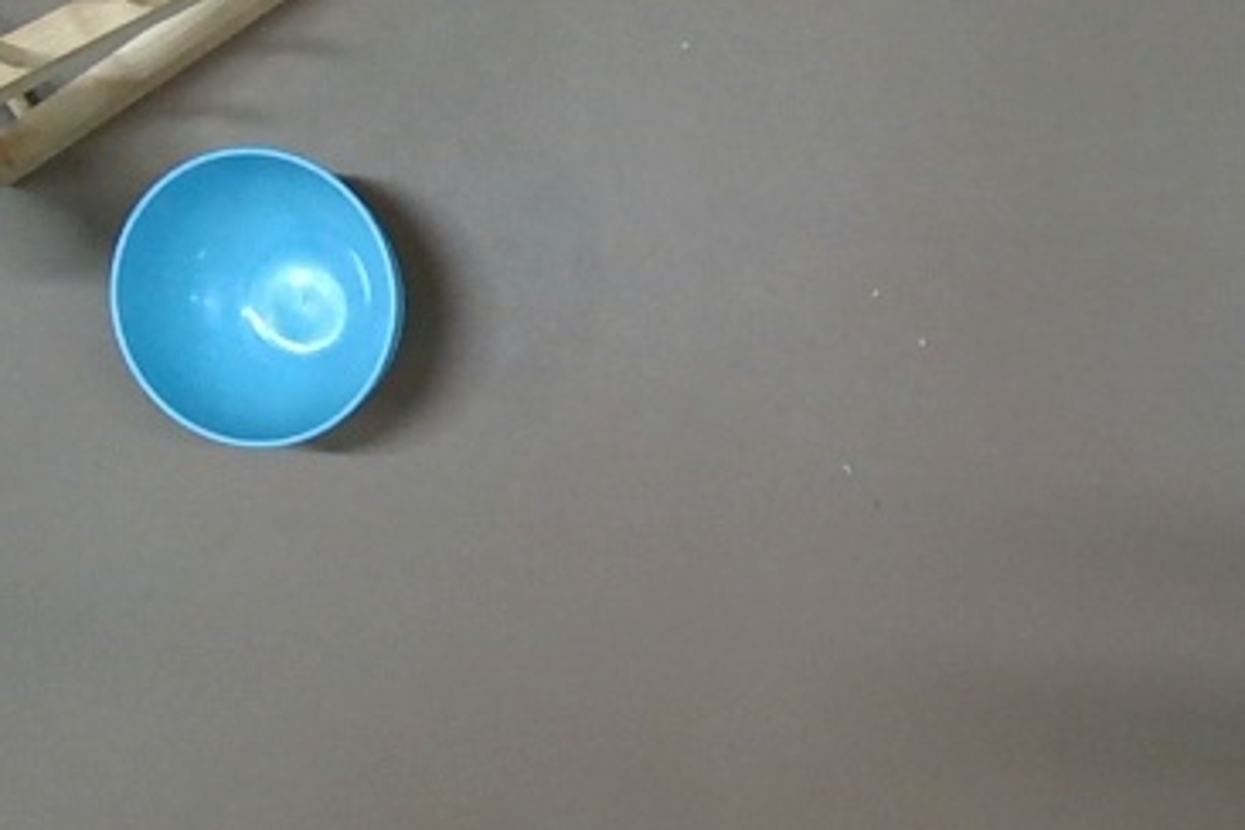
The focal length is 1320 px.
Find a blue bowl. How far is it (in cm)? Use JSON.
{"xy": [256, 301], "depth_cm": 63.4}
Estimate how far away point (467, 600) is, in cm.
65.8
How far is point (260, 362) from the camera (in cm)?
63.6
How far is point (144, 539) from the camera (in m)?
0.663
